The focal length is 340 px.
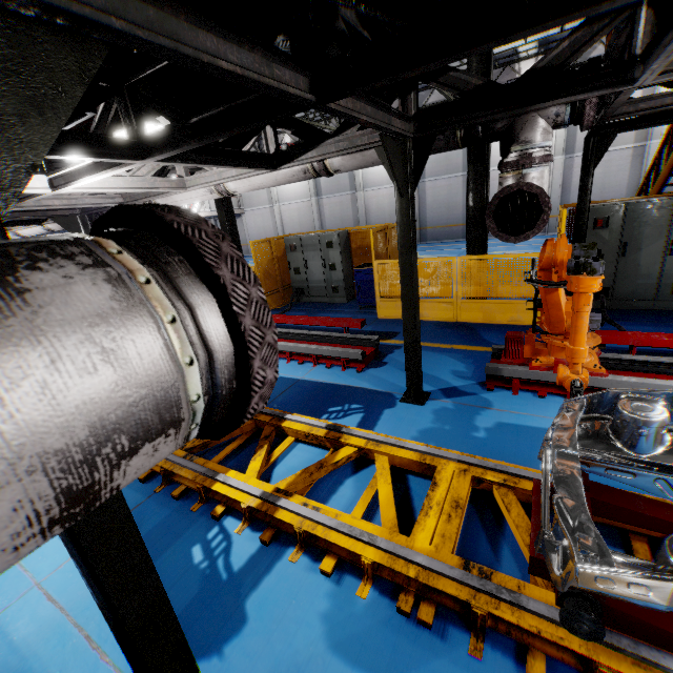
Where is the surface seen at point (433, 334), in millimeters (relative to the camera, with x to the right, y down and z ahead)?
(2100, -34, 7266)

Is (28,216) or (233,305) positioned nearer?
(233,305)

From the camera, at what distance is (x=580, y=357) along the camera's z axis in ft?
11.0

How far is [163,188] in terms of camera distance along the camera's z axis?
545 cm

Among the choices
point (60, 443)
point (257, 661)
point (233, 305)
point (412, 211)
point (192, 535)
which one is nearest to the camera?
point (60, 443)

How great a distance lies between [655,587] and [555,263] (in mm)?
2785

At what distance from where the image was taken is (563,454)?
7.61 feet

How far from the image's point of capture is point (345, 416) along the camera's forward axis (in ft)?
15.6

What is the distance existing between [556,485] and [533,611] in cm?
79

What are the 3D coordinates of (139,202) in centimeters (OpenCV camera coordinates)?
(-392, -266, 668)

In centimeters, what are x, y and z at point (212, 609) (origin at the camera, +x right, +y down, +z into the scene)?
(-94, 208, 257)

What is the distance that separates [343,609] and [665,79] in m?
4.90

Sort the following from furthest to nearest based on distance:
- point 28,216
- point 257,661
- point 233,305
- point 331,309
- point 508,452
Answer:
point 331,309, point 28,216, point 508,452, point 257,661, point 233,305

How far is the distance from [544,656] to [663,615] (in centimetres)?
69

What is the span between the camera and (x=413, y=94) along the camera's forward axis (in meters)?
3.64

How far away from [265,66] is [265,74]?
0.12ft

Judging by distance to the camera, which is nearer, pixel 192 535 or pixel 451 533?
pixel 451 533

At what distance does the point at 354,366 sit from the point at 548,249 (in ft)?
11.6

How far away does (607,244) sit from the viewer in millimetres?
7031

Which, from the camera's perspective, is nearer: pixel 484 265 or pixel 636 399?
pixel 636 399

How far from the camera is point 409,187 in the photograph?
12.8 feet

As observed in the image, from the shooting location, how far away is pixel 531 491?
296 cm

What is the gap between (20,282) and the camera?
0.46m
